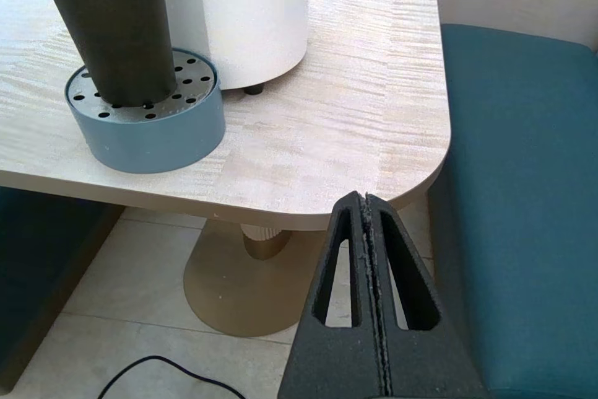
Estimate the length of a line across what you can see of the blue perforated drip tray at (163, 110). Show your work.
Actual size ≈ 11.1 cm
Opposite edges: (80, 128), (222, 99)
Size in the image = √((222 − 80)² + (128 − 99)²) = 145 px
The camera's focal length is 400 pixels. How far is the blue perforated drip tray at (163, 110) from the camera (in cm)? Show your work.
Depth = focal length × actual size / size in the image = 400 × 11.1 / 145 = 30.6 cm
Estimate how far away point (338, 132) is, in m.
0.359
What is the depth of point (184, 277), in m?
1.099
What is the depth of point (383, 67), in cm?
43.8
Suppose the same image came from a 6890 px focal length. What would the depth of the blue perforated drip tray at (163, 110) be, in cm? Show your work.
Depth = focal length × actual size / size in the image = 6890 × 11.1 / 145 = 527.4 cm
